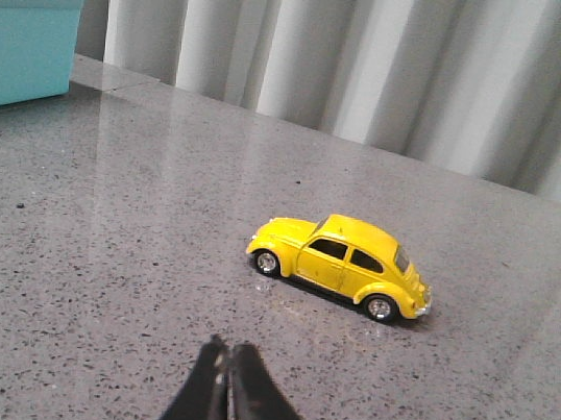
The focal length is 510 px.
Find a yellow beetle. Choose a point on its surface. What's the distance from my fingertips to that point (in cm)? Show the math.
Where the fingertips would meet: pixel (234, 377), depth ~ 11.7 cm
Yellow beetle: pixel (346, 255), depth ~ 28.4 cm
Ahead = object depth - fingertip depth = 28.4 - 11.7 = 16.7 cm
Right of the fingertips ~ 6.4 cm
Down from the fingertips ~ -2.2 cm
Distance = sqrt(ahead**2 + right**2 + down**2) = sqrt(16.7**2 + 6.4**2 + (-2.2)**2) = 18.0 cm
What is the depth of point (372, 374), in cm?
24.6
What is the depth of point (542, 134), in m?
0.595
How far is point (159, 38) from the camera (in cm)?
72.7
